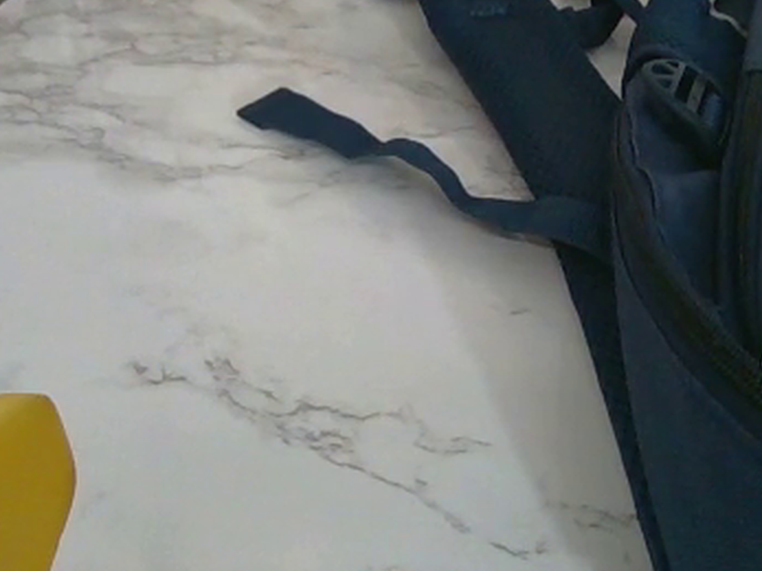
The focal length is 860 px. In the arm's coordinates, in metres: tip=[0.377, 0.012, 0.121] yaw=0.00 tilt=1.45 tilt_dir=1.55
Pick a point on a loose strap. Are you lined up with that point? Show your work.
Loose strap: pixel (396, 143)
Going straight down, the gripper lands: below the picture
Error right in the picture ~ -0.025 m
Error up in the picture ~ 0.199 m
Picture right, in the arm's axes = (cos(yaw), sin(yaw)) = (cos(0.00), sin(0.00)) = (1.000, 0.000)
Picture up, in the arm's axes = (-sin(yaw), cos(yaw)) = (0.000, 1.000)
Move = error right * picture right + error up * picture up = -0.025 * (1.000, 0.000) + 0.199 * (0.000, 1.000) = (-0.025, 0.199) m
New position = tip + move = (0.377, 0.012) + (-0.025, 0.199) = (0.352, 0.211) m
Distance to move = sqrt((-0.025)**2 + 0.199**2) = 0.201 m
Lined up (within 0.02 m)? 0.201 >= 0.02, so no
